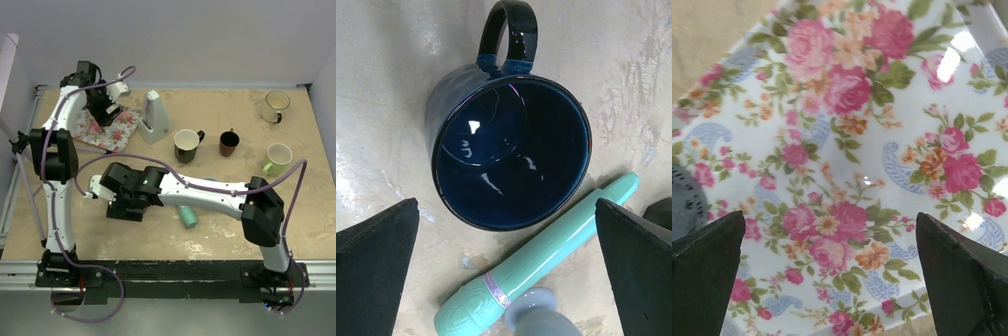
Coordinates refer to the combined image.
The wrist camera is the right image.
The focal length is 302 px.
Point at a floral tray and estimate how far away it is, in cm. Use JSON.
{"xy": [895, 140], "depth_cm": 18.6}
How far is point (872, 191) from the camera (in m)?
0.200
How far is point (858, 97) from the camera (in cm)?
18.2
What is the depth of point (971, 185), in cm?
18.6
